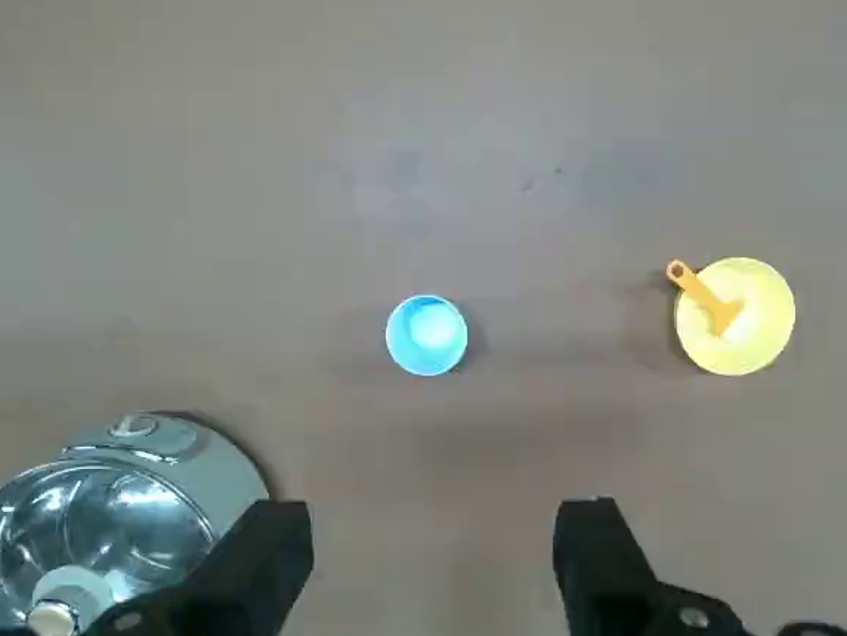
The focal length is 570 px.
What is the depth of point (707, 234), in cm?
60.1
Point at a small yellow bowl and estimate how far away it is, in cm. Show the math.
Location: (757, 335)
Opposite edges: (735, 258), (735, 374)
Size in pixels = 374 − 258 = 116 px
Real size ≈ 11.9 cm
Distance = focal length × real size / size in pixels = 570 × 11.9 / 116 = 58.5 cm
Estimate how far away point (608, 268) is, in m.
0.61
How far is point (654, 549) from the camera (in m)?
0.66
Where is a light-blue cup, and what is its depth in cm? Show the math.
Location: (426, 333)
Opposite edges: (386, 335), (466, 335)
Size in pixels = 466 − 386 = 80 px
Real size ≈ 8.0 cm
Distance = focal length × real size / size in pixels = 570 × 8.0 / 80 = 57.0 cm
